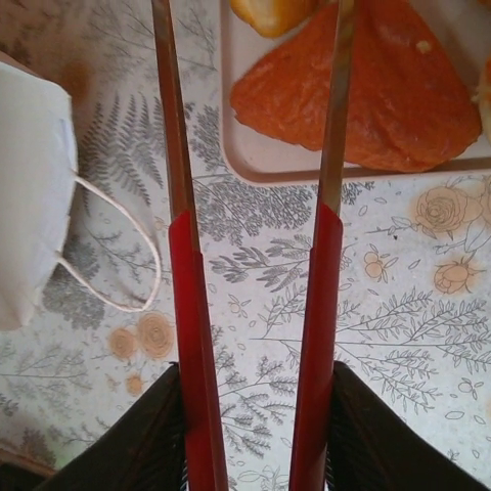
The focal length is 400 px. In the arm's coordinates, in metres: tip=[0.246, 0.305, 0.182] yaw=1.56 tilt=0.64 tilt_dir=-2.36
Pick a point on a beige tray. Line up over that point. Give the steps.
Beige tray: pixel (264, 161)
Going straight down, the gripper lands at: (257, 382)
Gap right in the image ≈ -0.078 m
Gap up in the image ≈ 0.085 m
Image right, in the arm's axes = (cos(yaw), sin(yaw)) = (cos(1.56), sin(1.56)) = (0.011, 1.000)
Image up, in the arm's axes = (-sin(yaw), cos(yaw)) = (-1.000, 0.011)
Move = gap right × image right + gap up × image up = -0.078 × (0.011, 1.000) + 0.085 × (-1.000, 0.011) = (-0.086, -0.077) m
Goal = tip + move = (0.246, 0.305) + (-0.086, -0.077) = (0.160, 0.228) m
Length of the move = √((-0.086)² + (-0.077)²) = 0.115 m
Lined up already (within 0.02 m)? 0.115 ≥ 0.02, so no
